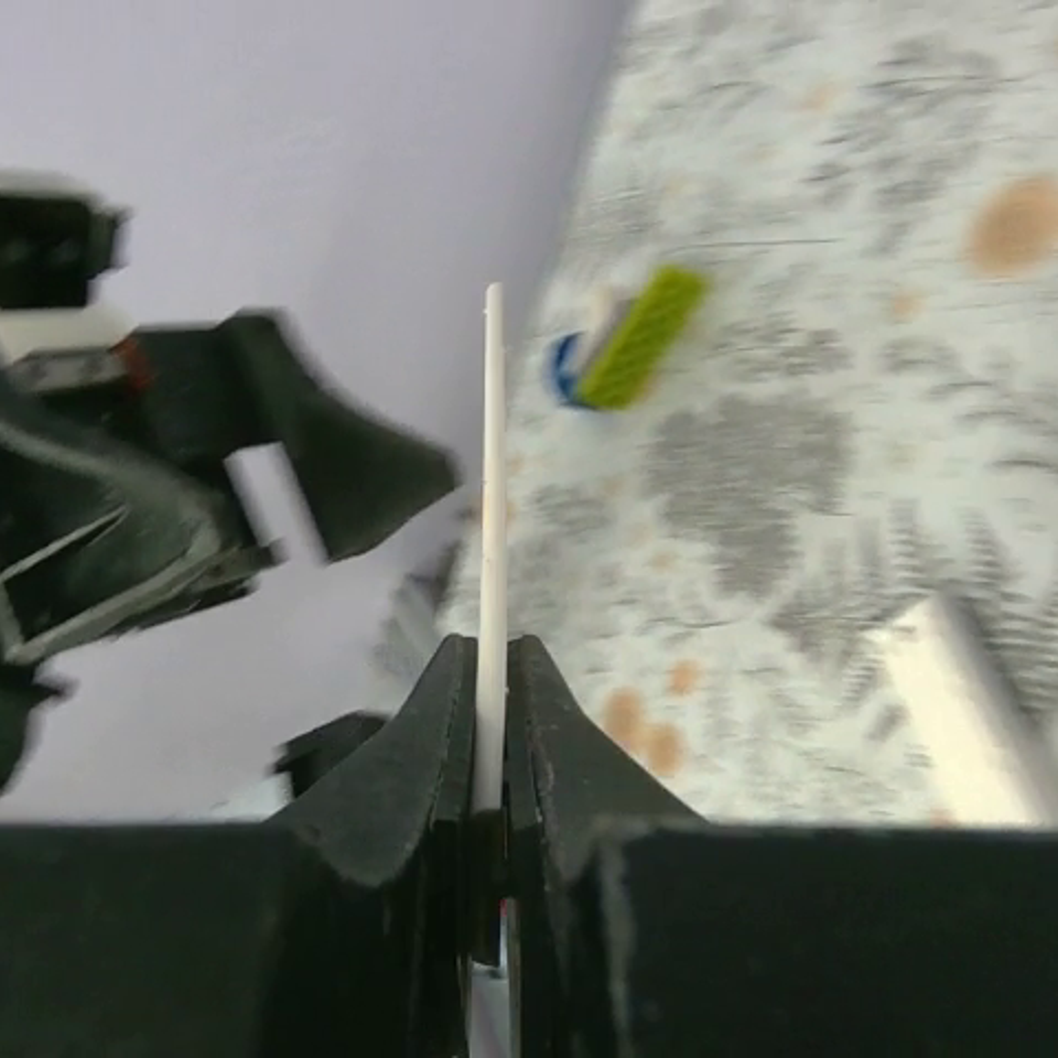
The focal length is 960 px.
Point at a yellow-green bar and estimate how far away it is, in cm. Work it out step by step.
Location: (642, 338)
Edge pixels: (597, 408), (688, 272)
Apparent size = sqrt((688 - 597)^2 + (408 - 272)^2) = 164 px
Real size ≈ 9.6 cm
Distance from the camera = focal length * real size / apparent size = 960 * 9.6 / 164 = 56.2 cm
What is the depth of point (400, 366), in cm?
79.1
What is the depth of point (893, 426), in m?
0.398
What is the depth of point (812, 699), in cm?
41.0
